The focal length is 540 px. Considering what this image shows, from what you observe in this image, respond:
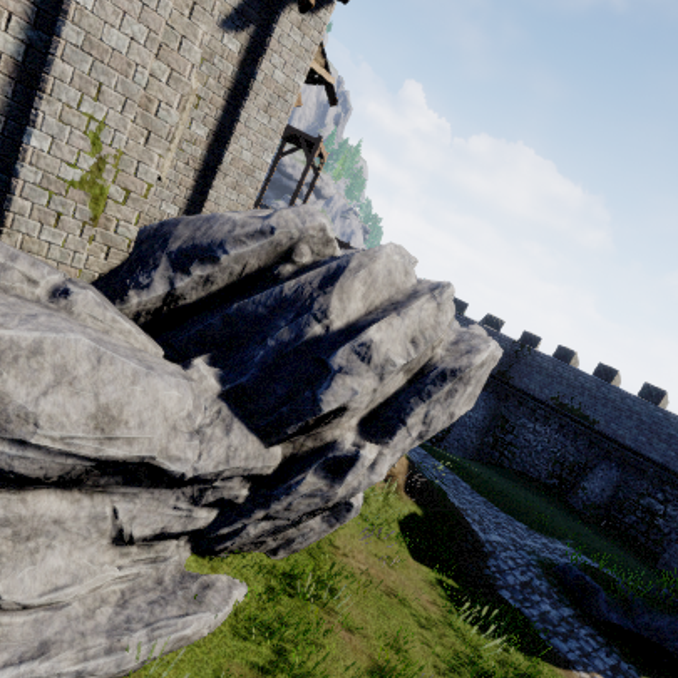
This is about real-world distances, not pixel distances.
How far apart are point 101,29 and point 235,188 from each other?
482 cm

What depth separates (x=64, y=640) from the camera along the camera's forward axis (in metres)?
4.80

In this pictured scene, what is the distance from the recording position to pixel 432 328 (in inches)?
302

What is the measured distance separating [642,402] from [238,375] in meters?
28.7

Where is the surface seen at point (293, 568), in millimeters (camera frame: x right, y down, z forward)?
(-831, 4195, 9244)

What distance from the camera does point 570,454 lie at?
31.7 metres

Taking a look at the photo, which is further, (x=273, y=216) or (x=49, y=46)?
(x=273, y=216)

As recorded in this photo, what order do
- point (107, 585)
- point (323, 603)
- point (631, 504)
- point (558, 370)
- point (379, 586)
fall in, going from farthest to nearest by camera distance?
point (558, 370) → point (631, 504) → point (379, 586) → point (323, 603) → point (107, 585)

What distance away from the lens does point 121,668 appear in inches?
205

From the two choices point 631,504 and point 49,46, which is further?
point 631,504

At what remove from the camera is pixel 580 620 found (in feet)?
46.6

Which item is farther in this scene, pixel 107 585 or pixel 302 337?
pixel 302 337

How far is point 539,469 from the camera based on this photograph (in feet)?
107

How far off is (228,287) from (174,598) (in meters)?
4.28

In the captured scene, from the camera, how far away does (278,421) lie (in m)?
6.70

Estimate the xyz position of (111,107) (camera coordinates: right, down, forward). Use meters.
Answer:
(-2.61, -2.57, 6.33)

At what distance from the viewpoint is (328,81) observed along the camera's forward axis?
11.4 m

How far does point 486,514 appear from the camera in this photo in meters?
18.9

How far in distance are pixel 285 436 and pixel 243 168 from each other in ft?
20.0

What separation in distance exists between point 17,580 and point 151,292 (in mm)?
3742

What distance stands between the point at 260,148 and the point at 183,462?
23.8ft

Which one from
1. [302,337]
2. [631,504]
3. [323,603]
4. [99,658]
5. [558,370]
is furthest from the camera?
[558,370]

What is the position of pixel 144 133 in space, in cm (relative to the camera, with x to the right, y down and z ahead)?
(-240, -247, 682)
